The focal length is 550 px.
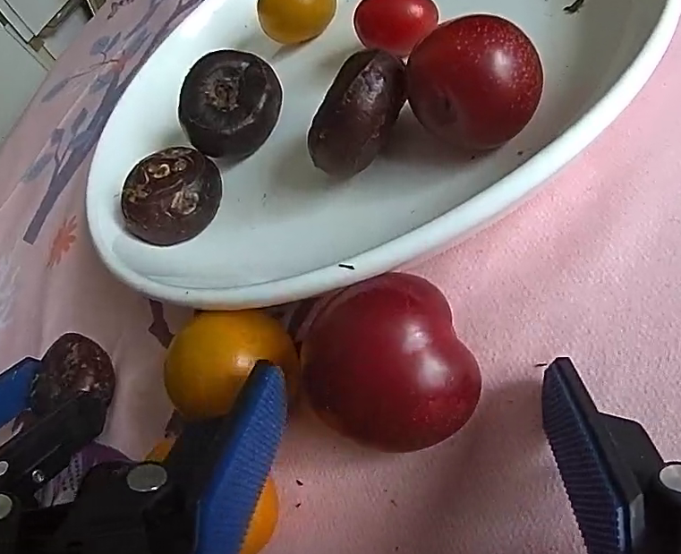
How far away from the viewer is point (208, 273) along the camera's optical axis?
0.174 m

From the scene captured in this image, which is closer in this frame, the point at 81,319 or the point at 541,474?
the point at 541,474

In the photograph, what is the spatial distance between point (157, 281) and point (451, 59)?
104 millimetres

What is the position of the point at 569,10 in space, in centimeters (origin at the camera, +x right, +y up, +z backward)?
(8.1, 9.6, -17.0)

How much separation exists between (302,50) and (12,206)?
27.8 cm

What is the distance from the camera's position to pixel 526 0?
7.32 inches

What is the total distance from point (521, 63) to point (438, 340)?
0.074 metres

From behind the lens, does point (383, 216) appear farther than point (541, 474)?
Yes

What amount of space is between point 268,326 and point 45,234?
0.245 meters

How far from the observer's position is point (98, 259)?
256 millimetres

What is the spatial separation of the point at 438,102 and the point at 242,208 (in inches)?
3.50

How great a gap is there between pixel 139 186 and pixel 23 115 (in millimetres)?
416

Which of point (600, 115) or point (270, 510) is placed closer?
point (600, 115)

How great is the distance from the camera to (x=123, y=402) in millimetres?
196

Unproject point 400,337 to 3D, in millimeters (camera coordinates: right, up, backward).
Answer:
(12, -12, -111)

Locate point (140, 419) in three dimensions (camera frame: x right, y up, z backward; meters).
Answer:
(-0.073, -0.052, -0.187)

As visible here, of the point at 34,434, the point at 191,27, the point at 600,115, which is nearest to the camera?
the point at 600,115

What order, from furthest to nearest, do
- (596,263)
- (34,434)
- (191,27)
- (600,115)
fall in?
(191,27), (34,434), (596,263), (600,115)

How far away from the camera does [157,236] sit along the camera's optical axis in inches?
7.60

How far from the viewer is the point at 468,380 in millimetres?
113

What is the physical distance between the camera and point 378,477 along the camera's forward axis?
0.436 ft

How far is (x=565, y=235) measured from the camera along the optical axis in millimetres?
138

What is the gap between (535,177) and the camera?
0.357 feet
